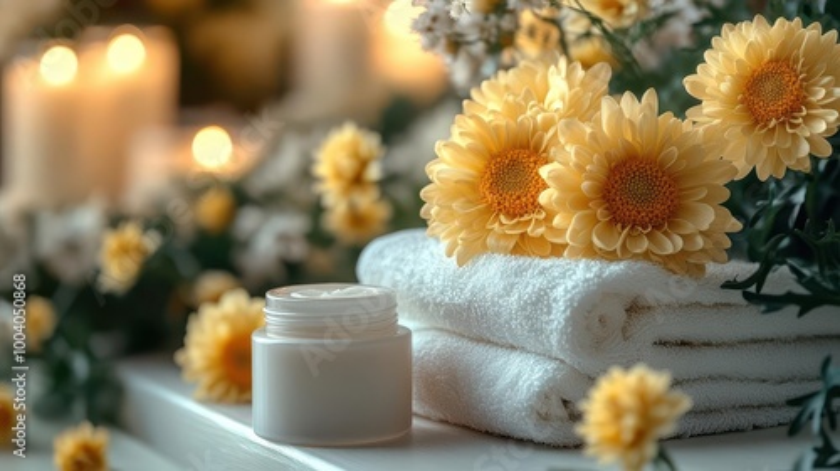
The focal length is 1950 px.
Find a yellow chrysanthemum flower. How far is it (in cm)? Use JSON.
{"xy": [639, 189], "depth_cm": 74.2}
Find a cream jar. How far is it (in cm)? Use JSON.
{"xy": [331, 365], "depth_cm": 75.9}
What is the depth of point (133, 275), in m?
1.058
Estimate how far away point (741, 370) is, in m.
0.775
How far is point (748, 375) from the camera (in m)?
0.778
